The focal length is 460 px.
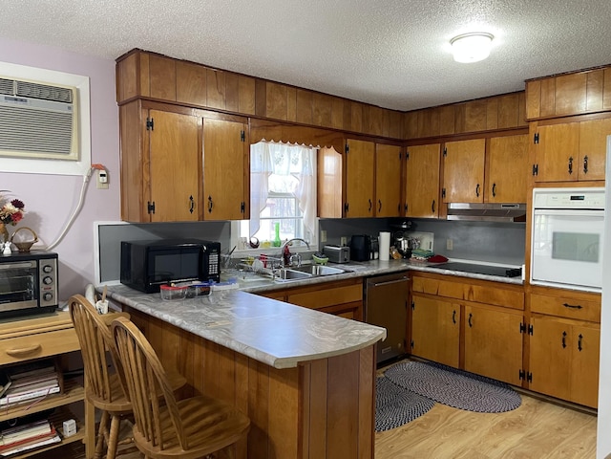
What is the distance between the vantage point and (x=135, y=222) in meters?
3.00

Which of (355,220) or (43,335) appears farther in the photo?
(355,220)

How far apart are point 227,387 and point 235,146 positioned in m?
1.81

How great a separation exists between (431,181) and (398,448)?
2544 millimetres

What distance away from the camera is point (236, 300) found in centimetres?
260

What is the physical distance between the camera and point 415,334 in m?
4.24

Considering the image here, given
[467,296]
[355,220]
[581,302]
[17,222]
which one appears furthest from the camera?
[355,220]

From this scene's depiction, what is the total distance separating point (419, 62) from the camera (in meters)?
3.04

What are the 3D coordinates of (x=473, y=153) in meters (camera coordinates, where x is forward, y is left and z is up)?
(4.11, -1.51, 0.68)

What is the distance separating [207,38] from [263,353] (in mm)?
1855

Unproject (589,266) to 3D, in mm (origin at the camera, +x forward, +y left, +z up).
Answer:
(3182, -1979, -256)

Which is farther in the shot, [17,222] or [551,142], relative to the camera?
[551,142]

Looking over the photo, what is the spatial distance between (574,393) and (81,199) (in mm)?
3642

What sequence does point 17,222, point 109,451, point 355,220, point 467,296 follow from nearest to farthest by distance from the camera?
1. point 109,451
2. point 17,222
3. point 467,296
4. point 355,220

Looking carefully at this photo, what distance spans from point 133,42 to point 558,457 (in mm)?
3515

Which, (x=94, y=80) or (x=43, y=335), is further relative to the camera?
(x=94, y=80)

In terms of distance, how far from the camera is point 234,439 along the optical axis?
66.9 inches

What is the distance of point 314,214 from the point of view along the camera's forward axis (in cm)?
430

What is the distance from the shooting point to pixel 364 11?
88.9 inches

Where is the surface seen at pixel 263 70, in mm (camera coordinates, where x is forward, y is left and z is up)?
(3227, 300, 1123)

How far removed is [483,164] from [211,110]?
7.90ft

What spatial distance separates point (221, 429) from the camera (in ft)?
5.72

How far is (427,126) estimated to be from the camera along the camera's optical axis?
4457mm
